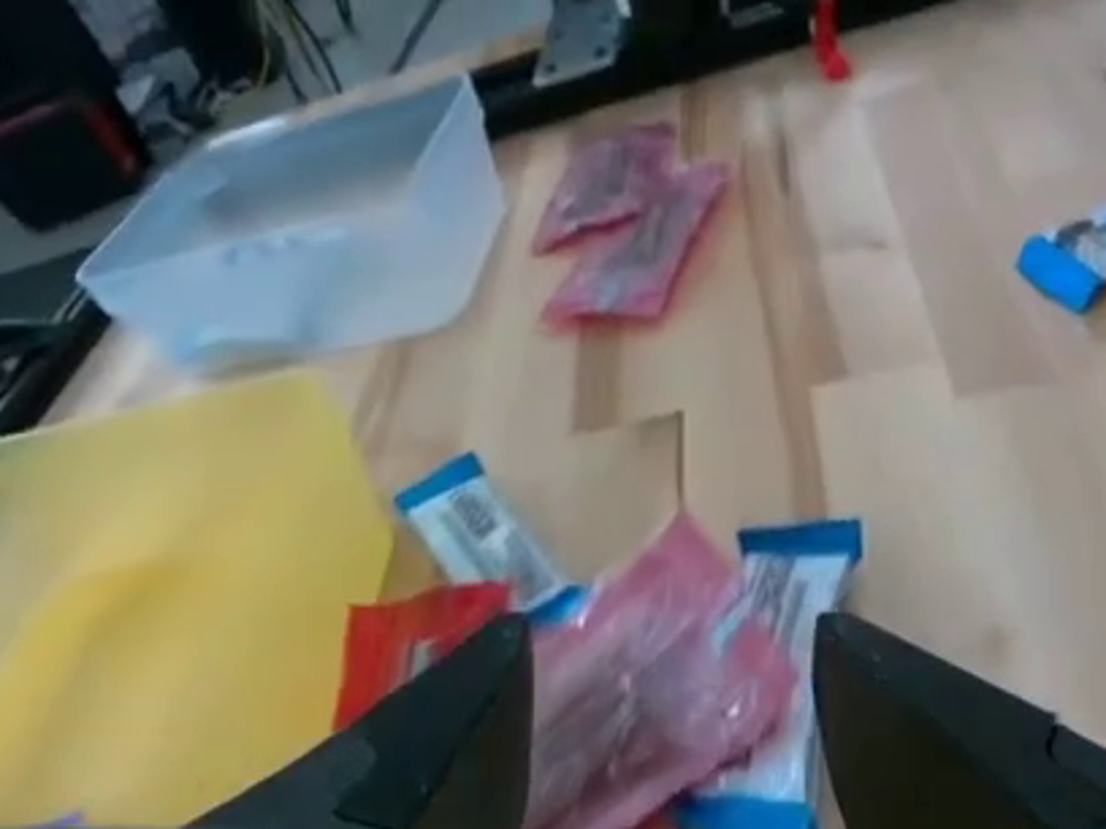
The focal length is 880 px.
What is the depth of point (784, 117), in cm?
42.9
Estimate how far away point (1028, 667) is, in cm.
20.7
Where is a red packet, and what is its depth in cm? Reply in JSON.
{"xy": [622, 280], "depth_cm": 36.4}
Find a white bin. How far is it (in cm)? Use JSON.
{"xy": [302, 247], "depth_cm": 37.7}
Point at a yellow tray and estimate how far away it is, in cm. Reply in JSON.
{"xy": [50, 659], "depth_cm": 32.9}
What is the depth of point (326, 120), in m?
0.468
